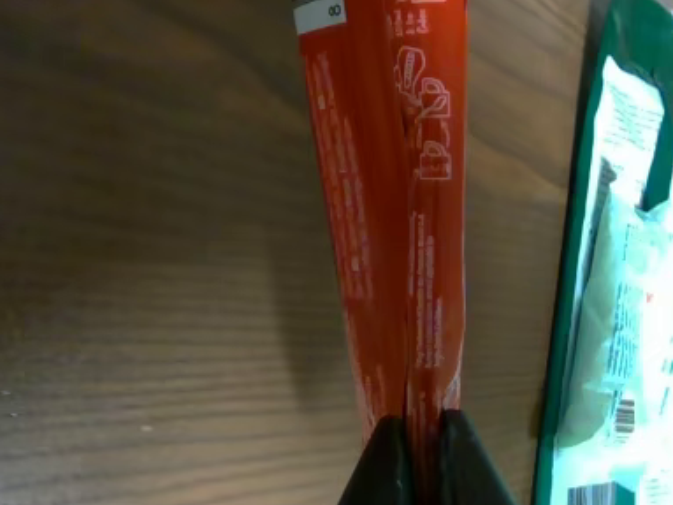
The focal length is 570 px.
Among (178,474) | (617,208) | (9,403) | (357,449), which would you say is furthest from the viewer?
(617,208)

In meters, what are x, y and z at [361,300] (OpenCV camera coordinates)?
(0.005, 0.009, 0.109)

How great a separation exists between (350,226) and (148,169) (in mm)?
56

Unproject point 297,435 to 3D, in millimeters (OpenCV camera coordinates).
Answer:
(-11, 53, 167)

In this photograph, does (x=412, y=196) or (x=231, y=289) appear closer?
(x=412, y=196)

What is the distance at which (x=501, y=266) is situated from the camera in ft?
0.725

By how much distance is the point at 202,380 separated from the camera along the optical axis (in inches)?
5.85

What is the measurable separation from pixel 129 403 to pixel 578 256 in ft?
0.613

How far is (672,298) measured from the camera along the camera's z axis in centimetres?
23.9

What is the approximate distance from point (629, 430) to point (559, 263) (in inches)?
3.08

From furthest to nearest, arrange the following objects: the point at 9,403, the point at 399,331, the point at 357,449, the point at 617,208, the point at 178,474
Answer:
the point at 617,208 → the point at 357,449 → the point at 178,474 → the point at 9,403 → the point at 399,331

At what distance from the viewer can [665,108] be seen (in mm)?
266

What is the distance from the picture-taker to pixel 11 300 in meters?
0.124

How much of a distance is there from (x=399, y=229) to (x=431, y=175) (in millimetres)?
11

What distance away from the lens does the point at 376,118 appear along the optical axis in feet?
0.339

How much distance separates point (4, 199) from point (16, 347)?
0.098 ft

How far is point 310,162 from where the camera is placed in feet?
0.539

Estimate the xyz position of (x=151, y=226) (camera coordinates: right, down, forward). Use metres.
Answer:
(-0.042, -0.006, 0.139)

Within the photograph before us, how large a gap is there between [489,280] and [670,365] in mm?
106

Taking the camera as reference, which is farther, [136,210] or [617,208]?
[617,208]

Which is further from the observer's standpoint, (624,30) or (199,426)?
(624,30)

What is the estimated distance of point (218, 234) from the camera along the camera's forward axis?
149 millimetres

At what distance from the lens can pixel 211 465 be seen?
15.1cm
